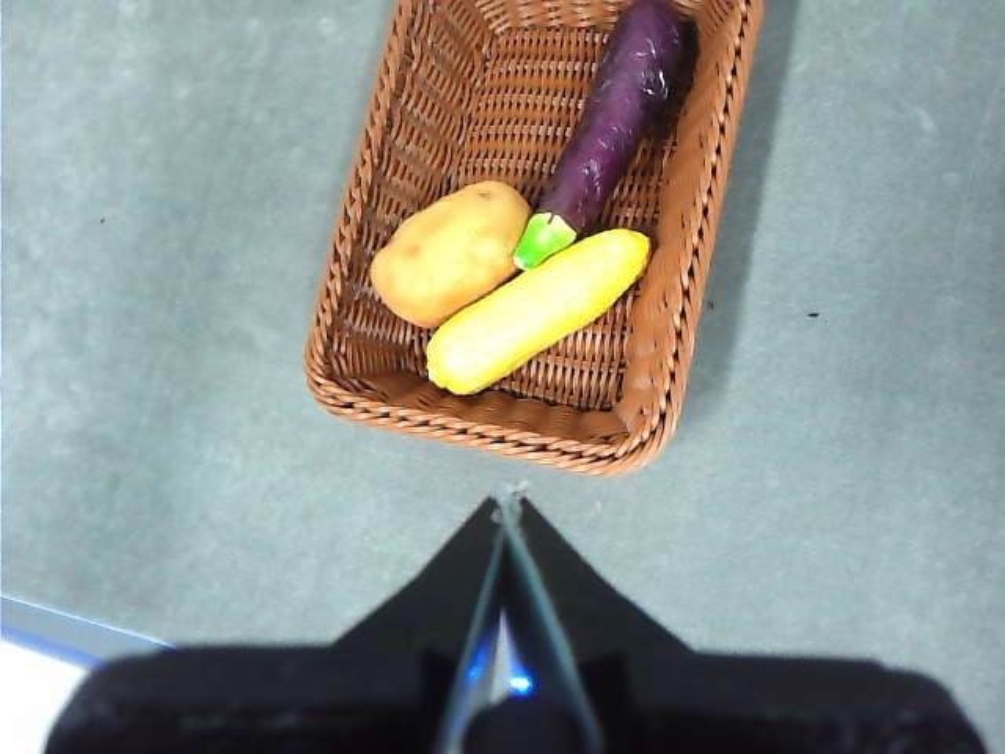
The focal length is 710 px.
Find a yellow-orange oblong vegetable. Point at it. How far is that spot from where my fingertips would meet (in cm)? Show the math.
Where the fingertips would meet: at (520, 544), depth ≈ 12.3 cm
Yellow-orange oblong vegetable: at (537, 308), depth ≈ 35.7 cm
Forward = object depth - fingertip depth = 35.7 - 12.3 = 23.4 cm
Right of the fingertips ≈ 1.1 cm
Down from the fingertips ≈ -6.3 cm
Distance = √(forward² + right² + down²) = √(23.4² + 1.1² + (-6.3)²) = 24.3 cm
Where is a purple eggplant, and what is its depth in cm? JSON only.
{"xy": [616, 115], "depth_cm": 36.2}
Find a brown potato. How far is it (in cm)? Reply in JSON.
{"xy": [451, 250], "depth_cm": 35.1}
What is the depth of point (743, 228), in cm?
39.6
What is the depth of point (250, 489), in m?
0.424
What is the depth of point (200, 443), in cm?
43.6
